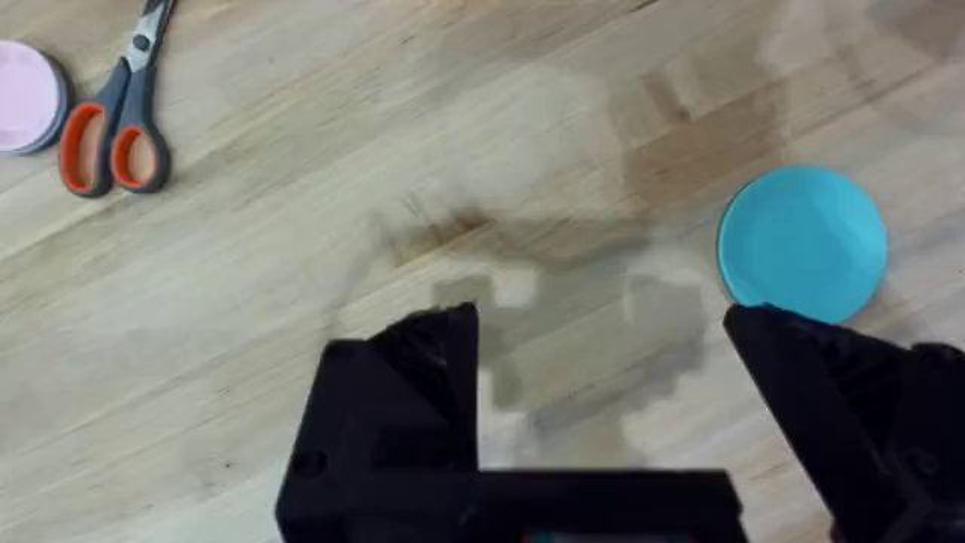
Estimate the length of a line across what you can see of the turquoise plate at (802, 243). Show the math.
True size ≈ 11.5 cm
Edges: (720, 223), (885, 258)
Apparent size = √((885 - 720)² + (258 - 223)²) = 169 px
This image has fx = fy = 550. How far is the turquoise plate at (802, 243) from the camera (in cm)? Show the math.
Distance from the camera = focal length · true size / apparent size = 550 · 11.5 / 169 = 37.4 cm
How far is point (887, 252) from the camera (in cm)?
38.9
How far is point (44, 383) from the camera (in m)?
0.41
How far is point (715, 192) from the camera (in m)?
0.39
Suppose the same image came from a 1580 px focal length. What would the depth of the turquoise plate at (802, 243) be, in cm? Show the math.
Distance from the camera = focal length · true size / apparent size = 1580 · 11.5 / 169 = 107.5 cm
